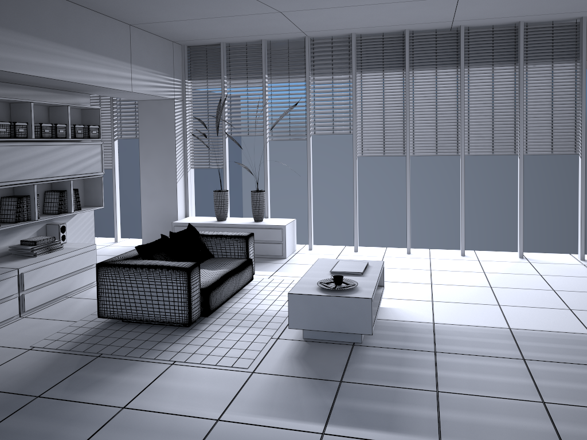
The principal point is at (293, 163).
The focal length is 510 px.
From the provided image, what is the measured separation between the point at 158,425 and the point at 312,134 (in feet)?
16.4

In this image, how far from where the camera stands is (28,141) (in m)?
5.47

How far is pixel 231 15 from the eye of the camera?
232 inches

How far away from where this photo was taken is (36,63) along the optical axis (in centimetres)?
477

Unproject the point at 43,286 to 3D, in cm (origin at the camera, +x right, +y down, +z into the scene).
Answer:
(-243, 119, 491)

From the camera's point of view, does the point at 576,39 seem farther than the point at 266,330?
Yes

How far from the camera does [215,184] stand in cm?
1875

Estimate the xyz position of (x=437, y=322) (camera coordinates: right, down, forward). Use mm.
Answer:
(1225, 1357, 4308)

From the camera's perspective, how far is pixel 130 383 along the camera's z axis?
130 inches

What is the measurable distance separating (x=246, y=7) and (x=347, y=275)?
3097 mm

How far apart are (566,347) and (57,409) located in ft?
11.5

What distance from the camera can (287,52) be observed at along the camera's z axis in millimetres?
7345

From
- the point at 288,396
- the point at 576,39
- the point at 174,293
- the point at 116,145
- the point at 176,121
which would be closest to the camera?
the point at 288,396

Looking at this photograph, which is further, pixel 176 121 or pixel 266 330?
pixel 176 121

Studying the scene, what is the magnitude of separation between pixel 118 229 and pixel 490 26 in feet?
20.7

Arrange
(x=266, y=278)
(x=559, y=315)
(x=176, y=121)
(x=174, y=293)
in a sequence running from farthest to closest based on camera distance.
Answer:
1. (x=176, y=121)
2. (x=266, y=278)
3. (x=559, y=315)
4. (x=174, y=293)

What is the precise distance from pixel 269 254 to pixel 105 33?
342 centimetres

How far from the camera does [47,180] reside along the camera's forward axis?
5.43 metres

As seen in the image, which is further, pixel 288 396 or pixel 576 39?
pixel 576 39

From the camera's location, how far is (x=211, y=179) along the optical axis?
18501 millimetres

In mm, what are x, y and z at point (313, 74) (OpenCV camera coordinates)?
(285, -1293, 7283)

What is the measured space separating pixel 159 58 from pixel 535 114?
5085 millimetres

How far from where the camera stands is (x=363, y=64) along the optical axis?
23.2ft
